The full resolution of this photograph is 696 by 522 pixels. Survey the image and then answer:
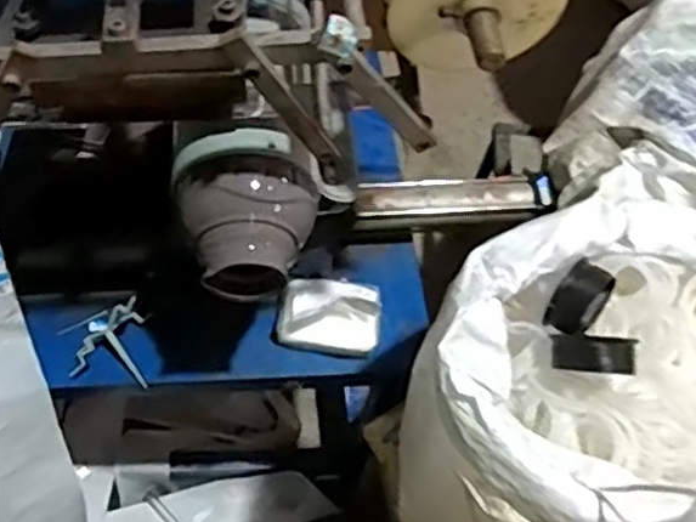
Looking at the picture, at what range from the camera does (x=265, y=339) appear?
979mm

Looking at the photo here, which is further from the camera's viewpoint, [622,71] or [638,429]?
[622,71]

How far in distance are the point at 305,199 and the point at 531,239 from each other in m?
0.214

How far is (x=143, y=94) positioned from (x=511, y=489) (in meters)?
0.455

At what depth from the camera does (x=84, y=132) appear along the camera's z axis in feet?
3.601

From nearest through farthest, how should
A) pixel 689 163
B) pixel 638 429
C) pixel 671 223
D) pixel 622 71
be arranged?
1. pixel 638 429
2. pixel 671 223
3. pixel 689 163
4. pixel 622 71

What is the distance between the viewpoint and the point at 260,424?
1555 mm

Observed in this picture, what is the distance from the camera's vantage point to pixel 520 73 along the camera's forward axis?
249.4 cm

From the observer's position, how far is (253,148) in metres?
0.732

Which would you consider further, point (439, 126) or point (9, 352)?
point (439, 126)

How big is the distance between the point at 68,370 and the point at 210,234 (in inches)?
13.68

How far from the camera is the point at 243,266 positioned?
0.726m

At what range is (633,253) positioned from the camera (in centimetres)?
76.7

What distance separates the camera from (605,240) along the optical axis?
75.3 cm

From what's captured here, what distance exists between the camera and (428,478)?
0.858 m

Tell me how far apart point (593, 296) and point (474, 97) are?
1.402 meters

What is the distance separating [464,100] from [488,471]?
1508 mm

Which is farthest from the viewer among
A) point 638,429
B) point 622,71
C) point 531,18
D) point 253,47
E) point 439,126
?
point 439,126

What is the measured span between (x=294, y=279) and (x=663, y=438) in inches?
17.71

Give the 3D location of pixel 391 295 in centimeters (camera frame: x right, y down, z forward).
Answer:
(5.4, 4.4, 101.7)

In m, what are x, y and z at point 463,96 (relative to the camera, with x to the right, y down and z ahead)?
(0.294, -0.430, 2.028)

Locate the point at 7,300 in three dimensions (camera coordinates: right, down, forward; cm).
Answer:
(-32.6, 3.8, 70.5)
